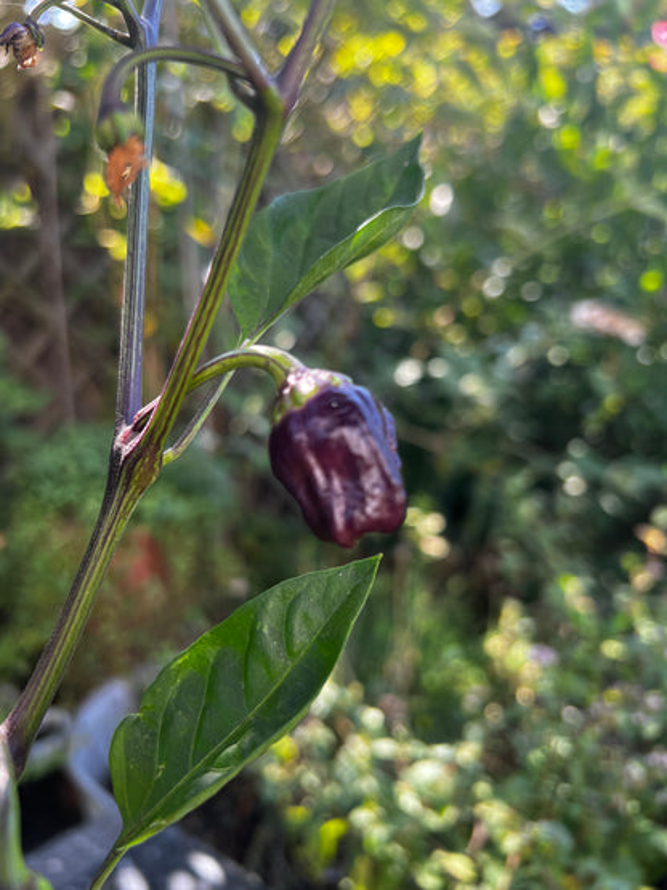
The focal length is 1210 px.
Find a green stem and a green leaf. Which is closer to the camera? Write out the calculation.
Green stem: at (220, 268), depth ~ 22.5 cm
Green leaf: at (231, 698), depth ~ 25.5 cm
Compare the depths: 22.5 < 25.5
Closer to the camera: green stem
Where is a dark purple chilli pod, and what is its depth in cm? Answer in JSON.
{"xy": [337, 456], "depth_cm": 25.7}
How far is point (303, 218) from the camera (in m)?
0.28
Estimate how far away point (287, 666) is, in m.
0.25
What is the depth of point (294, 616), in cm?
25.0
